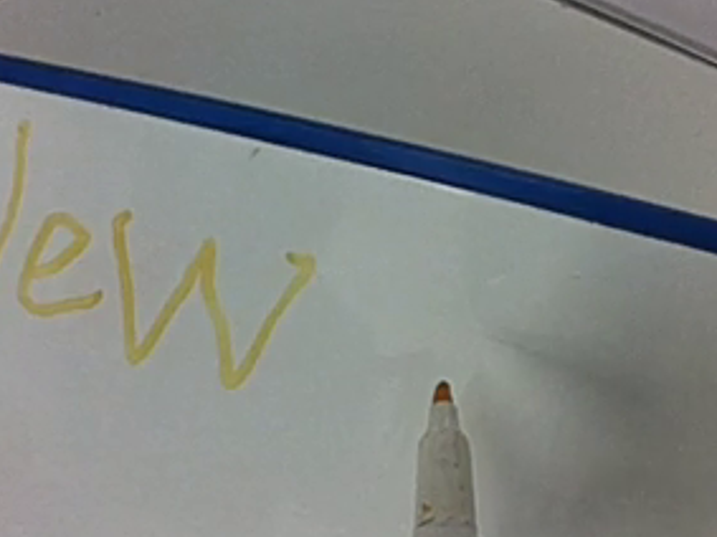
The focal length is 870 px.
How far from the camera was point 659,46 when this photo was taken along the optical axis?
1.598 feet

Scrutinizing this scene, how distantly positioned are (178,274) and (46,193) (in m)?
0.036

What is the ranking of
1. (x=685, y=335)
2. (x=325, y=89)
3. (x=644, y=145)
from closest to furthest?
(x=685, y=335), (x=644, y=145), (x=325, y=89)

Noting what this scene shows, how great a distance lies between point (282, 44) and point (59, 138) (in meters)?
0.329

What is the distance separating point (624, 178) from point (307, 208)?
29.2 cm

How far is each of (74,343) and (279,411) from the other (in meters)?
0.051

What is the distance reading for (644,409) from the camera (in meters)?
0.161

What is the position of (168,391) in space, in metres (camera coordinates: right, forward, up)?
(-0.042, 0.190, -0.027)

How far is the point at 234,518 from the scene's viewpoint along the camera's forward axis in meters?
0.194

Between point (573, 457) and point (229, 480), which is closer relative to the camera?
point (573, 457)

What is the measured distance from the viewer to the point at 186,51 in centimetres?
49.3

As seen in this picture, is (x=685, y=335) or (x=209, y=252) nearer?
(x=685, y=335)

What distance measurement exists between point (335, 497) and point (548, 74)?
0.345m

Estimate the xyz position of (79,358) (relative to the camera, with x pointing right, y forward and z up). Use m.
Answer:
(-0.064, 0.194, -0.021)

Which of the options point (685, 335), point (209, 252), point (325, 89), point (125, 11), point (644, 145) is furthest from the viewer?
point (125, 11)

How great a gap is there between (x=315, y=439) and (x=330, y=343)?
0.89 inches

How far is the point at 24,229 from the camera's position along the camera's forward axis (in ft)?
0.620

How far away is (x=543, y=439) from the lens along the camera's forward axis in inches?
6.63

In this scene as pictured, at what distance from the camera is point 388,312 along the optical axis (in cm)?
17.0

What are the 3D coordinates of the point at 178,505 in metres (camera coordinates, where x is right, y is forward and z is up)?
(-0.043, 0.198, -0.055)

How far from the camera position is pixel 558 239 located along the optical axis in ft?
0.516

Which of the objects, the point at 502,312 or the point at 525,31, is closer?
the point at 502,312

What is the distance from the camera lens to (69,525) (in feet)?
0.690
